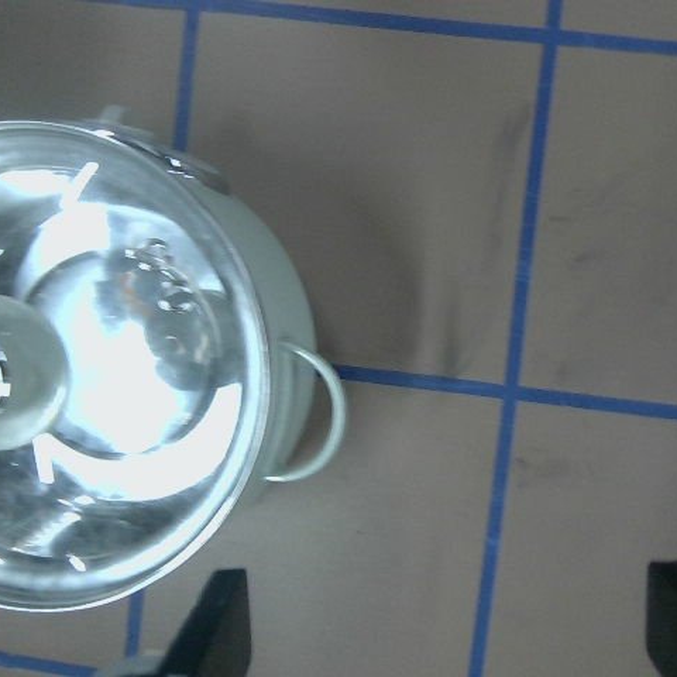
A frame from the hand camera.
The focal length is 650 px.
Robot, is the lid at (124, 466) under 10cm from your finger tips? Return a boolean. false
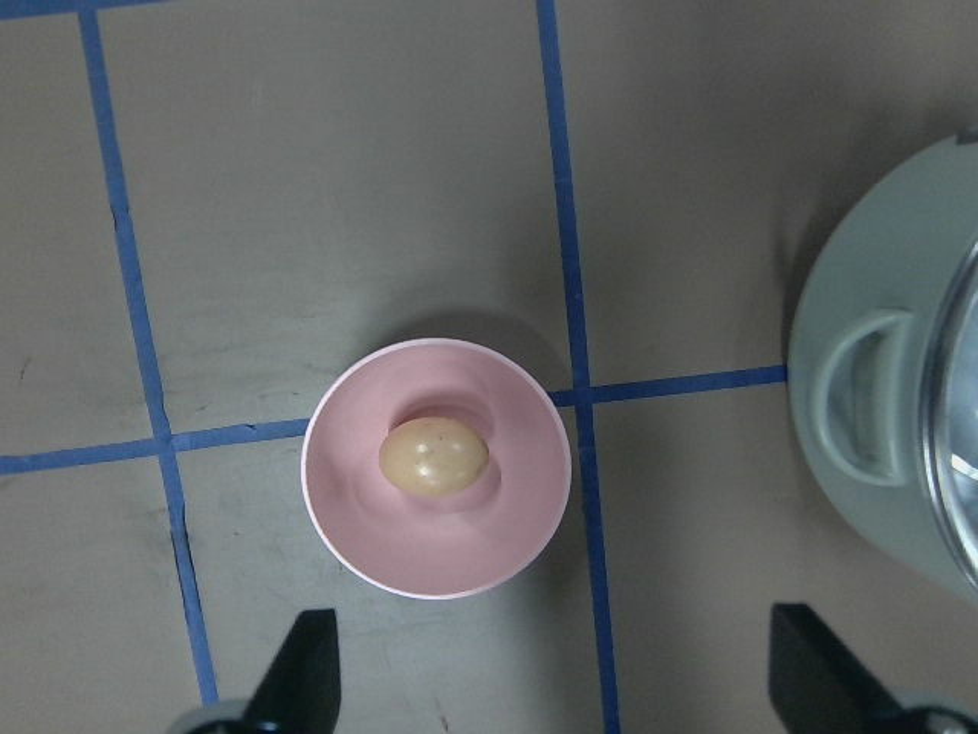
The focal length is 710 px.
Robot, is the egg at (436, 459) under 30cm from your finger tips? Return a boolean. true
